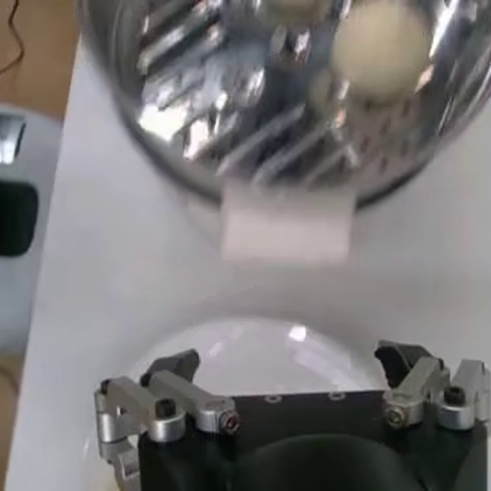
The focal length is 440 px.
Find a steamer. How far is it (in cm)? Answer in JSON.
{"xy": [290, 92], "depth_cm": 35.3}
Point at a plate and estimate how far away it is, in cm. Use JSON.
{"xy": [263, 350], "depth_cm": 44.9}
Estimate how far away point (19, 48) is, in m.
1.280
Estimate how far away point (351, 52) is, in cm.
32.5
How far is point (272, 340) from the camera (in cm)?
45.0
